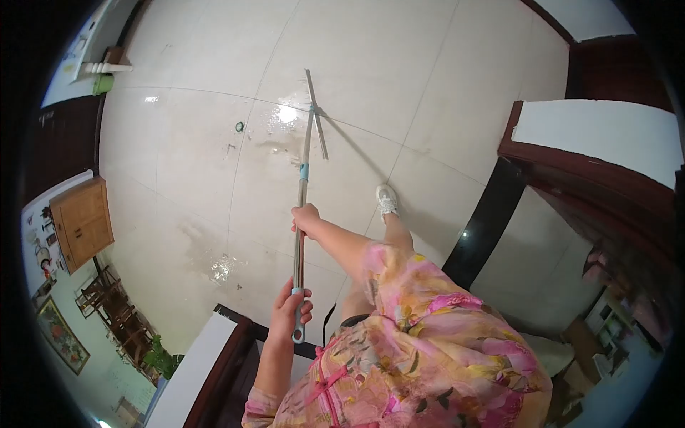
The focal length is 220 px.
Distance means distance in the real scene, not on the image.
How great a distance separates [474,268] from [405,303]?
1214mm

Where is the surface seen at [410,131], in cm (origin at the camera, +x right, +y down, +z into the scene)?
(26.0, -42.1, 95.7)

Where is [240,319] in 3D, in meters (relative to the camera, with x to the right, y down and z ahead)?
(-0.943, 0.805, 1.463)

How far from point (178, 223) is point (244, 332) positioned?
3.100ft

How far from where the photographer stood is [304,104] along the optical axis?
36.64 inches

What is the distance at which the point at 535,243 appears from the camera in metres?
1.123

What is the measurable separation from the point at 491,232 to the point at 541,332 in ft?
4.051

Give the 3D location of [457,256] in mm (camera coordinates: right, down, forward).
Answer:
(598, 212, 1179)

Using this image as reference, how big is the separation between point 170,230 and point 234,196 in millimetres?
808

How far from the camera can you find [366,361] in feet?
0.609

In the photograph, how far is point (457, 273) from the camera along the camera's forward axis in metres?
1.209

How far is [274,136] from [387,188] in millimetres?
637

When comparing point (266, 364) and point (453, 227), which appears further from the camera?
point (453, 227)

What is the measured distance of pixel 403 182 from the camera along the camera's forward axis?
1047 mm

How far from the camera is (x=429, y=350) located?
0.131 meters

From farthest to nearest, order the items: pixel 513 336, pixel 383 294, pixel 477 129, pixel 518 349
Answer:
pixel 477 129 > pixel 383 294 > pixel 513 336 > pixel 518 349

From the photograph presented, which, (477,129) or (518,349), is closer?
(518,349)

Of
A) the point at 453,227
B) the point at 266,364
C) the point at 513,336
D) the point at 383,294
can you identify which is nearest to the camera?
the point at 513,336

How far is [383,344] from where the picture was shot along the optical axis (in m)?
0.209

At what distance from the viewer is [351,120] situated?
96.2 cm

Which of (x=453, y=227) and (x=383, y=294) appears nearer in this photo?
(x=383, y=294)

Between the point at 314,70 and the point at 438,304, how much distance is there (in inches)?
42.90

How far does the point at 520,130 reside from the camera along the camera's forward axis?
2.532 ft
